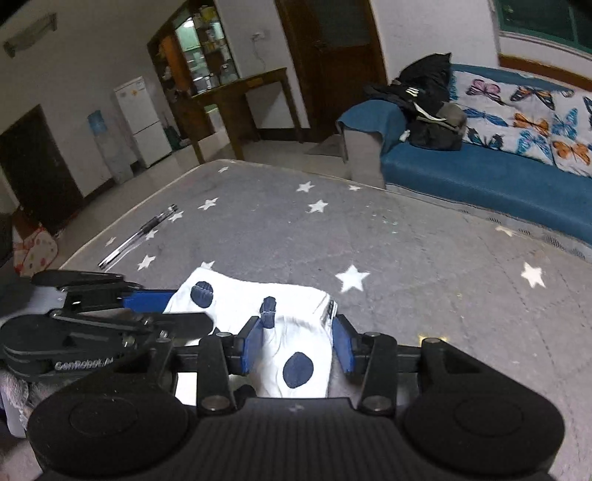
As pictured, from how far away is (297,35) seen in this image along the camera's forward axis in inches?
67.29

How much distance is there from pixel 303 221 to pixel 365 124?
36.93 inches

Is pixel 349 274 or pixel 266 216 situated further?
pixel 266 216

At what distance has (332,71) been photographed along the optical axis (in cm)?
187.1

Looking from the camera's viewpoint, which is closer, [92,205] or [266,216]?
[266,216]

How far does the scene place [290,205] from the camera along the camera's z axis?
30.5 centimetres

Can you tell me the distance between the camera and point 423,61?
1.137 metres

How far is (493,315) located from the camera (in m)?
0.143

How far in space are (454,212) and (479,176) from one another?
0.829 m

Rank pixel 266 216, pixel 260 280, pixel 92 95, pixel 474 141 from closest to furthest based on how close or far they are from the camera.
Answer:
1. pixel 260 280
2. pixel 266 216
3. pixel 474 141
4. pixel 92 95

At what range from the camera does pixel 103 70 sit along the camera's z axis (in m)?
2.727

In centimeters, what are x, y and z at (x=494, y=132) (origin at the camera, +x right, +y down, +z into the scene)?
(92.7, -57.9, 93.1)

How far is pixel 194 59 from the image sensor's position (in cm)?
338.5

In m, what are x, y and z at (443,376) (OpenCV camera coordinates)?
(0.039, 0.032, 0.060)

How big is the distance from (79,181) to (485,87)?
16.247 feet

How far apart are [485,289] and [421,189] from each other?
3.019 ft

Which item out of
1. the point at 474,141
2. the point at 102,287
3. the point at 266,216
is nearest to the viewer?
the point at 102,287

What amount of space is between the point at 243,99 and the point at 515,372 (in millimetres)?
3043

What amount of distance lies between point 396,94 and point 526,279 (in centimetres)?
123.2

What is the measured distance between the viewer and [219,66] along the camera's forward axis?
2.532 m

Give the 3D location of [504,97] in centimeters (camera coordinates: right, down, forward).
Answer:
(103.3, -78.5, 88.6)

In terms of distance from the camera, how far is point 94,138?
123.52 inches
